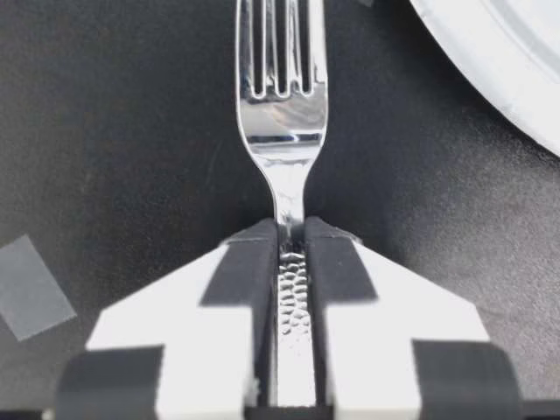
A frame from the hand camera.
[request] What's the range from the camera to the plate at 507,61? Roughly is fine.
[reply] 147 millimetres.
[request] Depth to the fork at 282,105, please. Roughly is fine.
[reply] 133 millimetres.
[request] I'd like the distance from the camera to the surface at 482,258. Roughly is fine.
[reply] 166 millimetres.
[request] What's the spatial distance between the surface at 124,134 and the surface at 145,190? Roughly is fine.
[reply] 16 millimetres.
[request] How far from the camera would you say the surface at 145,190 is? Roughly is fine.
[reply] 154 millimetres.
[request] If I'm looking through this camera, how far away is the surface at 504,98? Roughly is fine.
[reply] 150 millimetres.
[request] How far off is the surface at 116,102 from whoever took this picture? Roughly is fine.
[reply] 149 millimetres.
